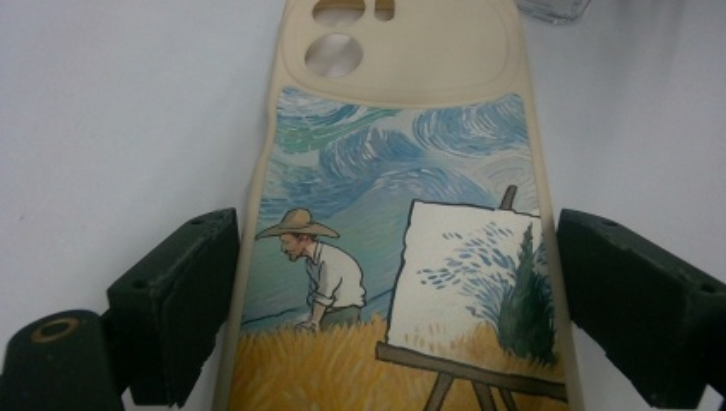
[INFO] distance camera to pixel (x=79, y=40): 5.4 in
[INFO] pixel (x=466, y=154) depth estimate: 3.6 in
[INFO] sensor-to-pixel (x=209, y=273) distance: 2.9 in
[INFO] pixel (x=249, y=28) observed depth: 5.5 in
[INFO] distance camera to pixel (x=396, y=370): 3.1 in
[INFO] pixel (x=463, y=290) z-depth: 3.3 in
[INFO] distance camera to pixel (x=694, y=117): 4.8 in
